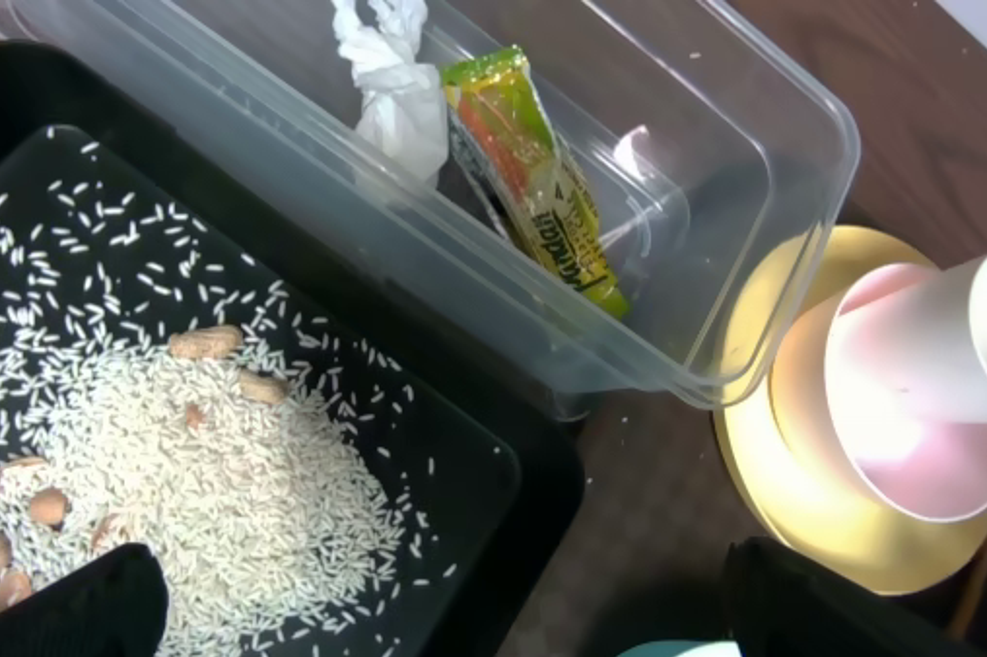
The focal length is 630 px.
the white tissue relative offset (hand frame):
1.4 cm to the left, 4.2 cm up, 19.8 cm forward
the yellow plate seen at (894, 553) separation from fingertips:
32.3 cm
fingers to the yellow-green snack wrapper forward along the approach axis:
21.8 cm
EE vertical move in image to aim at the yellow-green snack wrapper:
up
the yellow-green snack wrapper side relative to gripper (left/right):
right
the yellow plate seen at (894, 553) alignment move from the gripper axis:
22.9 cm to the right, 15.6 cm down
